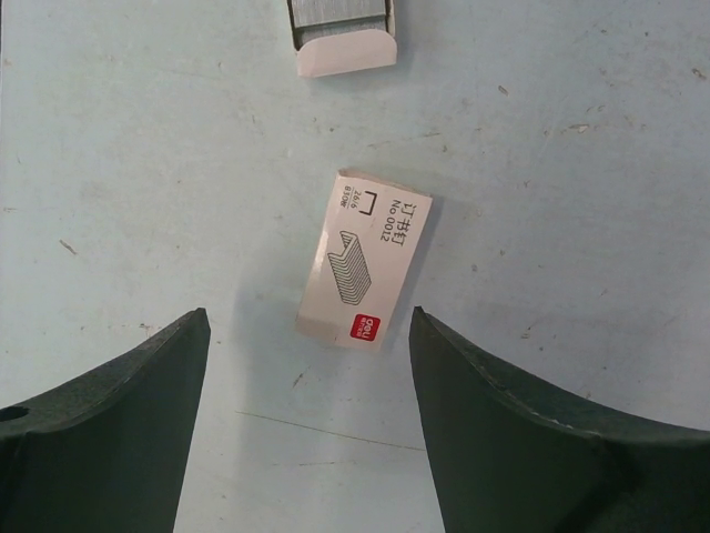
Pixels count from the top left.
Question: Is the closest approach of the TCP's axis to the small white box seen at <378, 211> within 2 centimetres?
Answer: No.

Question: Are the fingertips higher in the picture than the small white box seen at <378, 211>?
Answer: No.

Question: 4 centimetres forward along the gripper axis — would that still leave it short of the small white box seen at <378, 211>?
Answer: No.

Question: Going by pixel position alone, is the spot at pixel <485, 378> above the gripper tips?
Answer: No.

